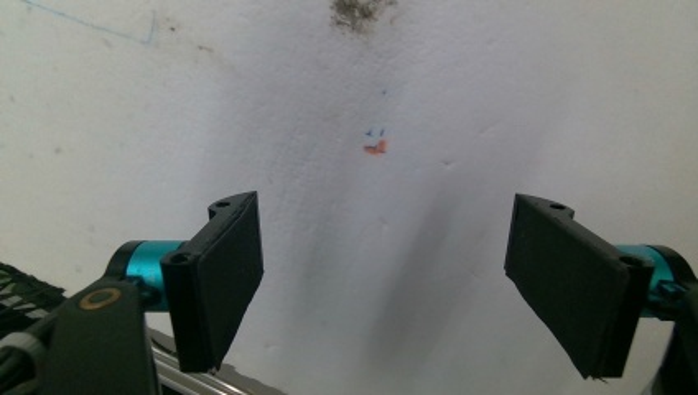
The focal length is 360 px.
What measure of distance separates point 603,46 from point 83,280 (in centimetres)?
25.6

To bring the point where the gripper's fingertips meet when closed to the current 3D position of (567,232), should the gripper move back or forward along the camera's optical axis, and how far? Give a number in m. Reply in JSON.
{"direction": "back", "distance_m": 0.035}

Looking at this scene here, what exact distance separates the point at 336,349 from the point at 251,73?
0.428 ft

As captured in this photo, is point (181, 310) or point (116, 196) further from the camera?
point (116, 196)

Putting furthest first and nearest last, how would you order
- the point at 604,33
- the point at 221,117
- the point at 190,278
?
the point at 221,117, the point at 604,33, the point at 190,278

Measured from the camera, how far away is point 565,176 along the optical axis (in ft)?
0.444

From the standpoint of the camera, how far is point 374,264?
0.157 meters

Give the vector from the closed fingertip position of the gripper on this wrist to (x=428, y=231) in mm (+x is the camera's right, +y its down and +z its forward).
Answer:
(24, 6, 36)

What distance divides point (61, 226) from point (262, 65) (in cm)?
13.6

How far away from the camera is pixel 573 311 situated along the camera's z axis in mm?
77

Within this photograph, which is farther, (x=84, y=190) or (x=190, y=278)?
(x=84, y=190)

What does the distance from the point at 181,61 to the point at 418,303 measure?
0.478 ft

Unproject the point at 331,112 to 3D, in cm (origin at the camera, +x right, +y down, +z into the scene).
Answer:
(-0.7, -3.4, 14.5)

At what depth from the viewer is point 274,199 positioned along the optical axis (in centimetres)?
15.8

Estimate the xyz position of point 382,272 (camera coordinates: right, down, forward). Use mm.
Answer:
(15, 33, 157)

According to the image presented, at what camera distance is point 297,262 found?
0.535ft

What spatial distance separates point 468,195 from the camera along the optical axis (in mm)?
143

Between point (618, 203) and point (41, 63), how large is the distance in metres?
0.252

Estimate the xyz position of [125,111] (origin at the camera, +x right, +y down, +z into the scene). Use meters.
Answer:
(-0.101, -0.039, 0.160)

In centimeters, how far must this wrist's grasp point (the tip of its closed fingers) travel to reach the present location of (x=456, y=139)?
5.1

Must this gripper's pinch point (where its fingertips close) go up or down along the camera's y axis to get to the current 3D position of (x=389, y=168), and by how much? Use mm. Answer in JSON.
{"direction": "up", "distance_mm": 19}

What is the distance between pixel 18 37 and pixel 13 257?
0.373 ft

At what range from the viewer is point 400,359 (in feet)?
0.542

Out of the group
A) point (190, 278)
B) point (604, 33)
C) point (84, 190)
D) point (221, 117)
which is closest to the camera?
point (190, 278)

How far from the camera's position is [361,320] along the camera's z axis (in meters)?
0.164

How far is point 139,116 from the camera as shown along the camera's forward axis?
0.160 meters

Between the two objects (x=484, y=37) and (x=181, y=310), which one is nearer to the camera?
(x=181, y=310)
